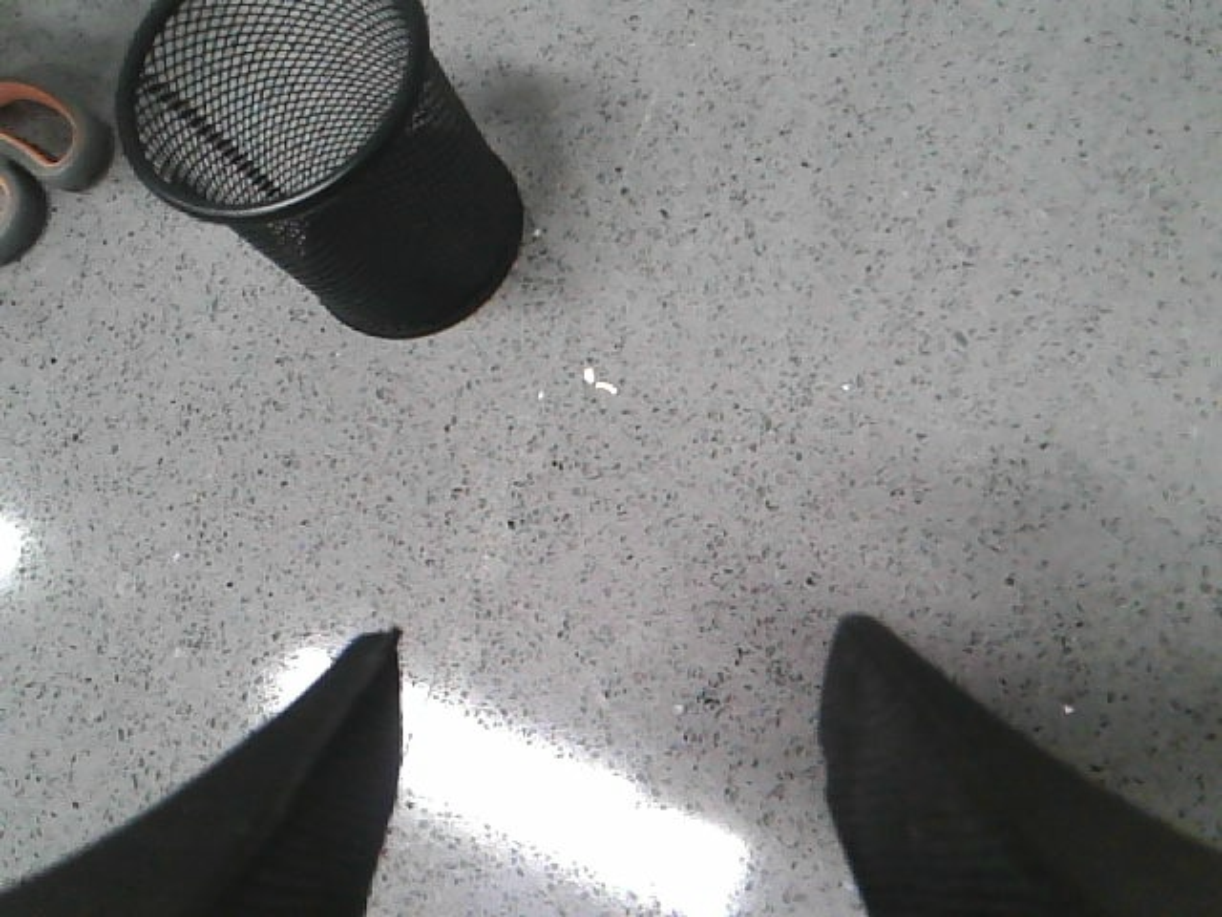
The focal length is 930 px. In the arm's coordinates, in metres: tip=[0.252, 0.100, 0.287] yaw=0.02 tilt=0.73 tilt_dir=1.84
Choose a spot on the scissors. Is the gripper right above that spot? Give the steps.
Scissors: at (27, 163)
Spot straight below the gripper: (752, 734)
Gap right in the picture ~ -0.271 m
Gap up in the picture ~ 0.230 m
Picture right, in the arm's axes = (cos(yaw), sin(yaw)) = (cos(0.02), sin(0.02)) = (1.000, 0.020)
Picture up, in the arm's axes = (-sin(yaw), cos(yaw)) = (-0.020, 1.000)
Move = gap right * picture right + gap up * picture up = -0.271 * (1.000, 0.020) + 0.230 * (-0.020, 1.000) = (-0.276, 0.225) m
New position = tip + move = (0.252, 0.100) + (-0.276, 0.225) = (-0.024, 0.325) m
Length of the move = sqrt((-0.276)**2 + 0.225**2) = 0.356 m
Lined up (within 0.02 m)? 0.356 >= 0.02, so no
